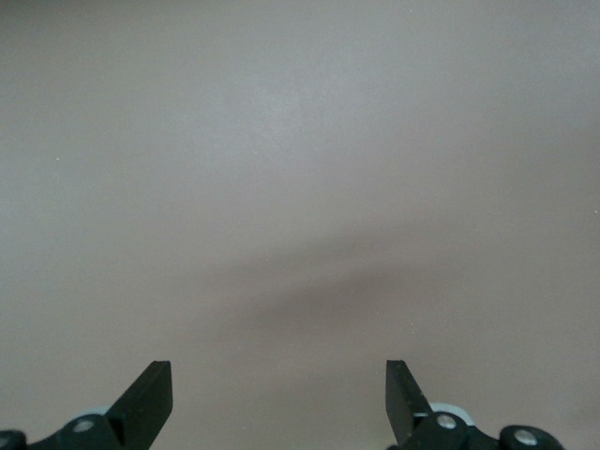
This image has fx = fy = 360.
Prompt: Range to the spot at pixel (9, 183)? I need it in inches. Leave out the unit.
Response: 21.7

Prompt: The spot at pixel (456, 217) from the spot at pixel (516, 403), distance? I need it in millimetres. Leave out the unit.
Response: 356

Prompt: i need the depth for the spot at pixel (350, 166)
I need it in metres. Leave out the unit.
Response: 0.556

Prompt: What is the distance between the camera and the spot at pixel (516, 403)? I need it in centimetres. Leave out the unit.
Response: 63.1

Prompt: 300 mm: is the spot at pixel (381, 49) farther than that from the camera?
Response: yes

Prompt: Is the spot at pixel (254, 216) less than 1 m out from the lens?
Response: yes

